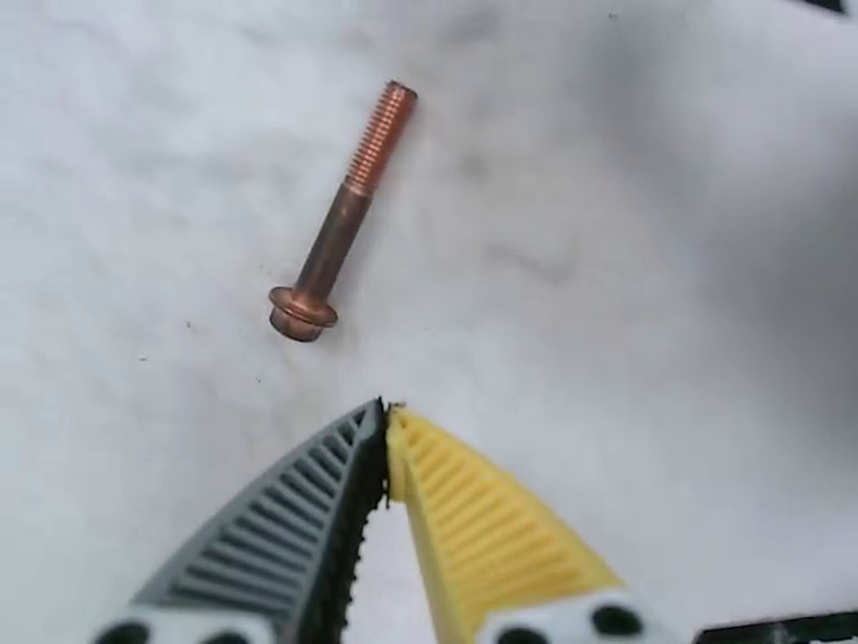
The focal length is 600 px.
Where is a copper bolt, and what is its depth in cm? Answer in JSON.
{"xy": [337, 222], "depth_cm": 17.1}
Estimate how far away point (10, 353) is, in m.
0.209
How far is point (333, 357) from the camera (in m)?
0.193
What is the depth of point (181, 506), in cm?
21.9
